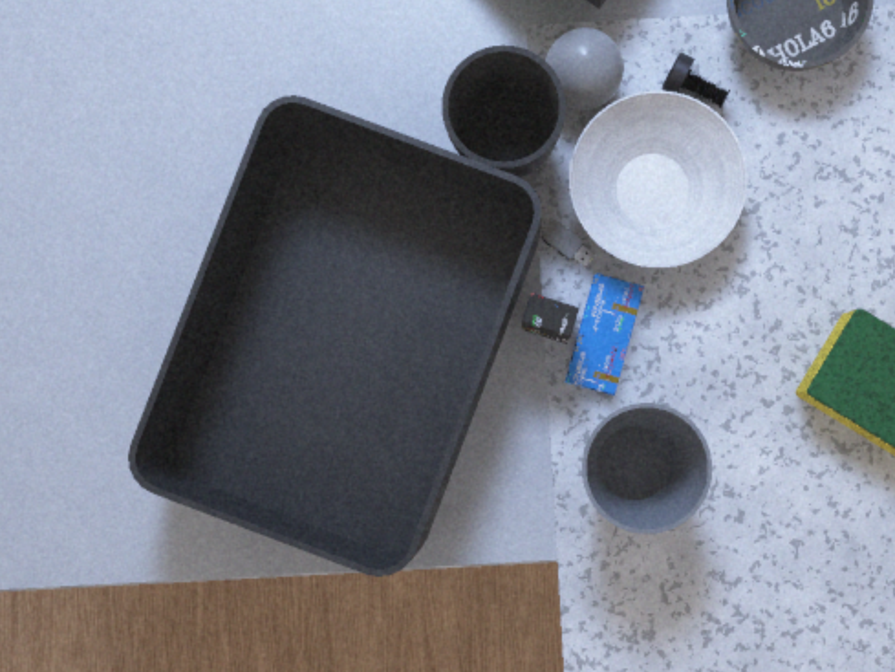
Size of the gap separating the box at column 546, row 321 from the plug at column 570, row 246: 3.7 cm
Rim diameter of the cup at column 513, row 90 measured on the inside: 7.4 cm
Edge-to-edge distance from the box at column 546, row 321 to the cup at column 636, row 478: 6.0 cm
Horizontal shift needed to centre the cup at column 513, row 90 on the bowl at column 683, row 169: 11.5 cm
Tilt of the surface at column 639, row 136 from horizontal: 43°
